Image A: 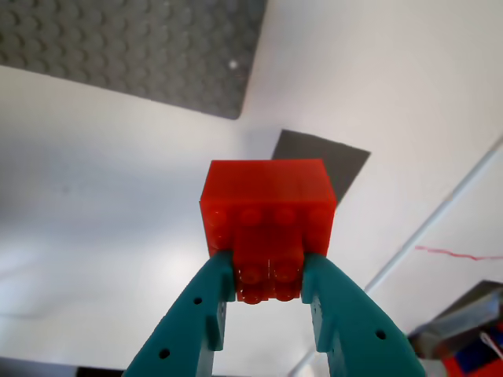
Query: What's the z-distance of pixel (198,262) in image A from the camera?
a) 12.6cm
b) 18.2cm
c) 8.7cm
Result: b
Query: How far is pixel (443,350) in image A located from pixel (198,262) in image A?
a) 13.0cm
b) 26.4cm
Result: b
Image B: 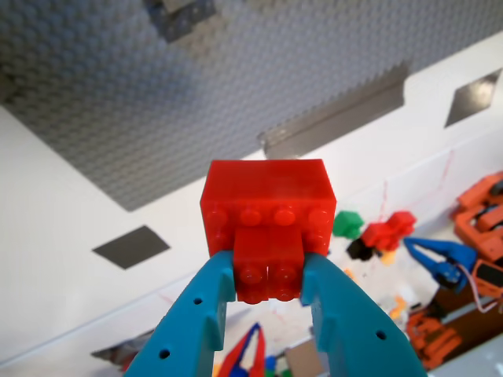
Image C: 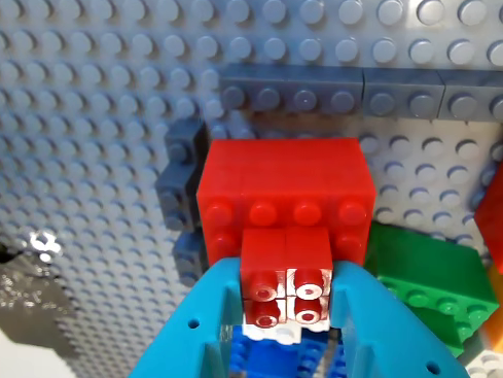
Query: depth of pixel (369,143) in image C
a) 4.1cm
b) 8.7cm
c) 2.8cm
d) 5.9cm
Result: b
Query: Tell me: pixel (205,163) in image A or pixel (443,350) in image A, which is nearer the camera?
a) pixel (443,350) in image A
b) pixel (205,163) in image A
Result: b
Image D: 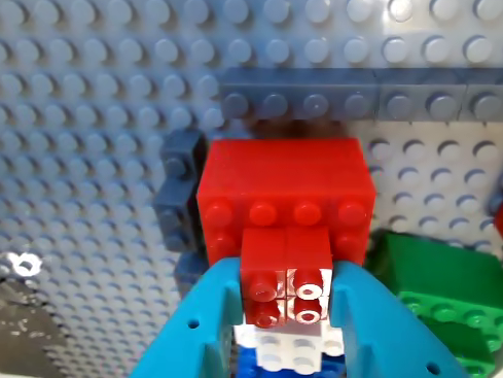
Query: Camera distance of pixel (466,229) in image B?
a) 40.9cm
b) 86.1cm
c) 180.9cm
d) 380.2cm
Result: a
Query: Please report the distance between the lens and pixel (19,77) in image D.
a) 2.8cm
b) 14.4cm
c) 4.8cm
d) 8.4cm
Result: d
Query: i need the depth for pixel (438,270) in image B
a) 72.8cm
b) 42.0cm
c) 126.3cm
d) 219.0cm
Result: b
